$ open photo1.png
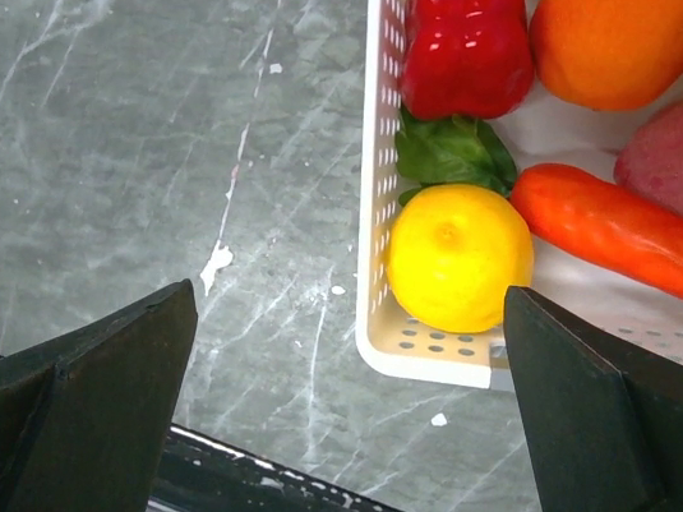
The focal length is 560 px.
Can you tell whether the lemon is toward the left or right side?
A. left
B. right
B
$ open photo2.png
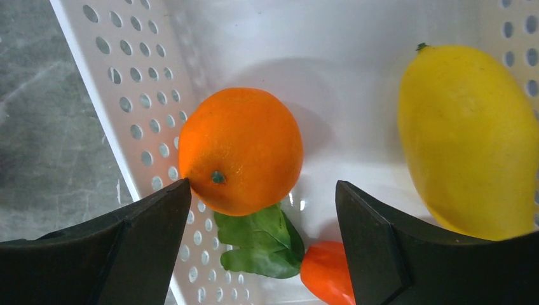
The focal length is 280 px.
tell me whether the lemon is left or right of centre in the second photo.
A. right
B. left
A
